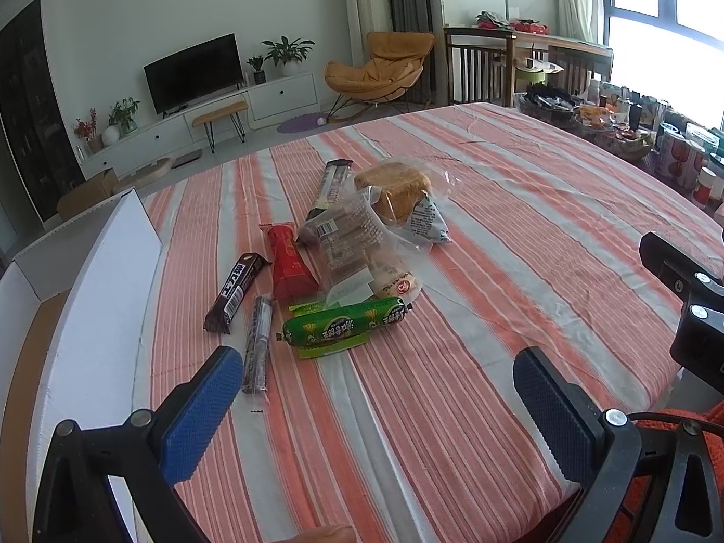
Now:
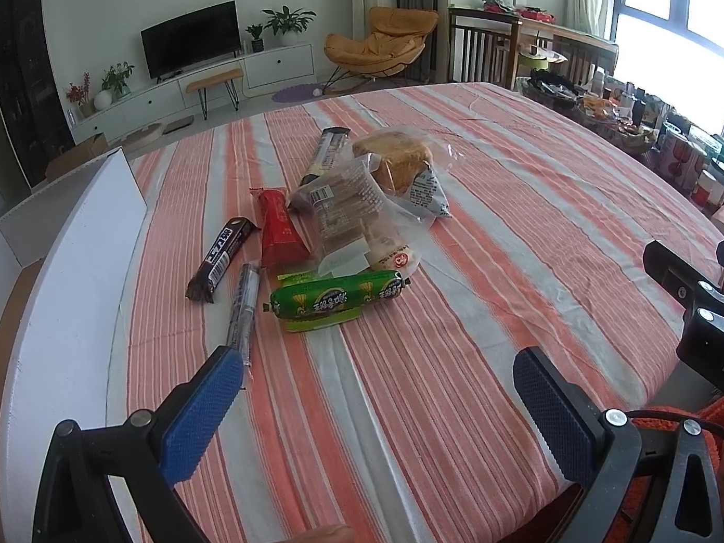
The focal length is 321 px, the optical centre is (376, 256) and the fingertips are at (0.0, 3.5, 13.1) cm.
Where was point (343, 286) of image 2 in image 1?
[349, 314]
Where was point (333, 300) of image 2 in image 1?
[340, 328]
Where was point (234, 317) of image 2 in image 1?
[249, 347]
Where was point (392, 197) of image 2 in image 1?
[393, 228]
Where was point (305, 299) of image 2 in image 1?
[314, 327]
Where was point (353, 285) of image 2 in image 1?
[359, 312]
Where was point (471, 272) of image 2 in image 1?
[472, 294]
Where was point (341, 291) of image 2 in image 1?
[348, 318]
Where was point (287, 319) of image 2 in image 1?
[299, 347]
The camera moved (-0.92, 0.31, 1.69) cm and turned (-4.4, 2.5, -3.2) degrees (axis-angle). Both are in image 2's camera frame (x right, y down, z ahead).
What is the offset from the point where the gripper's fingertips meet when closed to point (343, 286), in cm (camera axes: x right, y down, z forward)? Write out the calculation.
In image 1: (349, 314)
Lens distortion: small
Corrected for the turn = (349, 314) rotated by (4.4, -2.5, 3.2) degrees = (333, 287)
Parallax in x = 333 - 343 = -10 px
Pixels from centre = 333 - 376 = -43 px
Depth = (focal length × move right - pixels from centre × move ahead) / parallax = (321 × (-0.92) - (-43) × 1.69) / (-10) = (-295.32 - (-72.67)) / (-10) = -222.65 / (-10) = 22.3 cm
Right of the camera = (x - centre x) × depth / focal length = (343 - 376) × 22.3 / 321 = -2.3 cm
Down from the camera = (y - centre y) × depth / focal length = (286 - 256) × 22.3 / 321 = 2.1 cm
From the fingertips = (right, down, depth) - fingertips = (-2.3, 2.1, 22.3) - (0.0, 3.5, 13.1) = (-2.3, -1.4, 9.2) cm
Is that point where the fingertips would close? no
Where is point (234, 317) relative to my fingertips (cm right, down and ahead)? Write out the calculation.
In image 1: (249, 347)
Lens distortion: small
Corrected for the turn = (249, 347) rotated by (4.4, -2.5, 3.2) degrees = (231, 315)
Parallax in x = 231 - 234 = -3 px, too small to triangulate
Estimated depth ≈ 22.3 cm
Right of the camera ≈ -10.7 cm
Down from the camera ≈ 4.6 cm
From the fingertips = (right, down, depth) - fingertips = (-10.7, 4.6, 22.3) - (0.0, 3.5, 13.1) = (-10.7, 1.1, 9.2) cm
Is that point where the fingertips would close? no
